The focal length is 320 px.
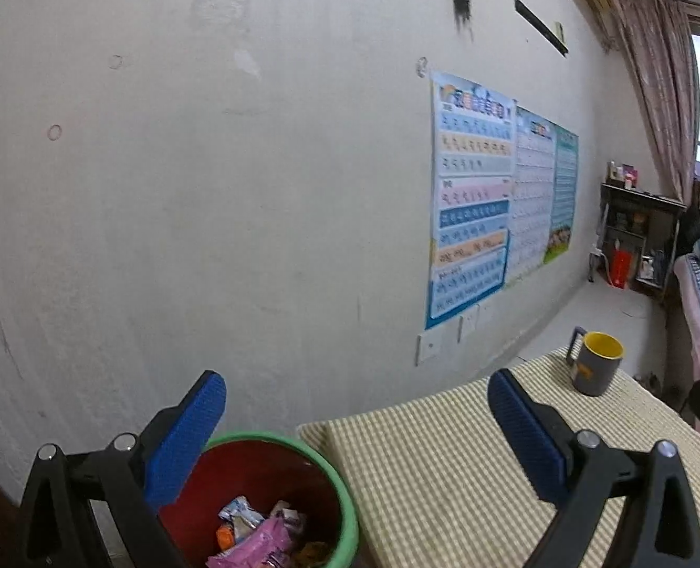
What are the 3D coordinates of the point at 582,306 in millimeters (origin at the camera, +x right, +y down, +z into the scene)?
(1413, 139, 1600)

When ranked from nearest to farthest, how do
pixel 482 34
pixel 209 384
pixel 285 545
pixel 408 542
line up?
pixel 209 384
pixel 408 542
pixel 285 545
pixel 482 34

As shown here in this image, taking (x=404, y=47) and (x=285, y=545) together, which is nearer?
(x=285, y=545)

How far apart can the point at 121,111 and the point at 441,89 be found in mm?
576

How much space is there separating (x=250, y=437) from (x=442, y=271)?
552mm

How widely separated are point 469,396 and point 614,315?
5.643 ft

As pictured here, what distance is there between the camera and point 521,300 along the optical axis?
111.7 cm

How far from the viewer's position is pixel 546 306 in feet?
4.542

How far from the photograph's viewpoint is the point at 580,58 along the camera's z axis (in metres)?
1.038

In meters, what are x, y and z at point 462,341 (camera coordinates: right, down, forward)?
(0.333, 0.171, 0.905)

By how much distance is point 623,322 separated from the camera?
138.2cm

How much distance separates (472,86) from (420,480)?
77.7 centimetres

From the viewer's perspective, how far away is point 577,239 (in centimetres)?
150.7

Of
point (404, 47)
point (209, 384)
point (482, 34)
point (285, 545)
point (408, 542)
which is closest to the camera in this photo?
point (209, 384)

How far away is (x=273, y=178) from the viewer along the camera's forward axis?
1.405 feet

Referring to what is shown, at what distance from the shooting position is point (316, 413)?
62.4 cm

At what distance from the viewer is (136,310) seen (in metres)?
0.361

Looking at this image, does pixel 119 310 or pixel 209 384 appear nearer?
pixel 209 384

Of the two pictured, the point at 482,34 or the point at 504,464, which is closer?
the point at 504,464

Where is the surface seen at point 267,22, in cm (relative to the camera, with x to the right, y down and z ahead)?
(-11.8, -36.5, 33.0)

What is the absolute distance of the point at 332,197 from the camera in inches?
19.54

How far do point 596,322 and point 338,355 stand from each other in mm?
1632

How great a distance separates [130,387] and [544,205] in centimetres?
131.9
